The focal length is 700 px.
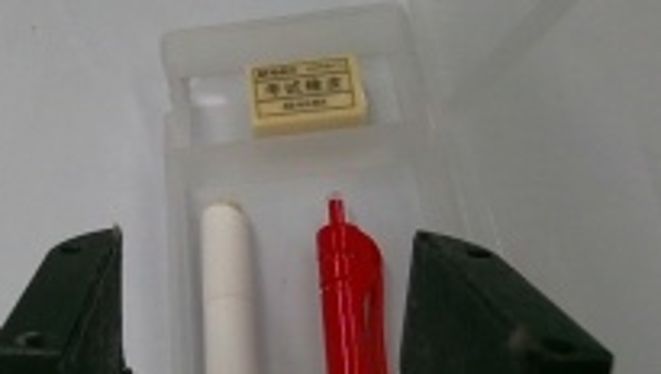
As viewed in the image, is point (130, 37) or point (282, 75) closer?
point (282, 75)

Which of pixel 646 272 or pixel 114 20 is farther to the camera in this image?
pixel 114 20

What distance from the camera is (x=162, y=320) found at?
180mm

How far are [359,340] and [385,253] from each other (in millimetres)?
32

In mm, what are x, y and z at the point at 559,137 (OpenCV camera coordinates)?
(50, -11, 171)

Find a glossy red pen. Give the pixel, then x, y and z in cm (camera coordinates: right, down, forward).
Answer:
(353, 343), at (0.5, 3.7, 16.7)

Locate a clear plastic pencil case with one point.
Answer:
(627,169)

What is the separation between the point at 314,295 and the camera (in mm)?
186

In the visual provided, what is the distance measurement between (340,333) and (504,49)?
0.08 m

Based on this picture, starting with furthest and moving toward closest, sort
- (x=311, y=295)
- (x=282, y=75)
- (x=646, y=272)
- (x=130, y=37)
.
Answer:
(x=130, y=37), (x=282, y=75), (x=311, y=295), (x=646, y=272)

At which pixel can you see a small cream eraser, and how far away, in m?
(304, 91), 0.203 m

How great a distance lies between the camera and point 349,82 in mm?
206

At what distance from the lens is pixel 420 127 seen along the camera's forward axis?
0.698 feet

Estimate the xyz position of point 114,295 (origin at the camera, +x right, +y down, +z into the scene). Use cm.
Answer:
(-2.9, 1.5, 9.1)

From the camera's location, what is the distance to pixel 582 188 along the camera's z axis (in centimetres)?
16.8

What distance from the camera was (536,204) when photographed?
183 mm

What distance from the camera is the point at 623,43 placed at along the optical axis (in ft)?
0.49

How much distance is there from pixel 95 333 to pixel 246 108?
0.467 feet

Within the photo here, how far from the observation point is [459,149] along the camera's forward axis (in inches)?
8.19

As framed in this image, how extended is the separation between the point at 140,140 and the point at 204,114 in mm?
21
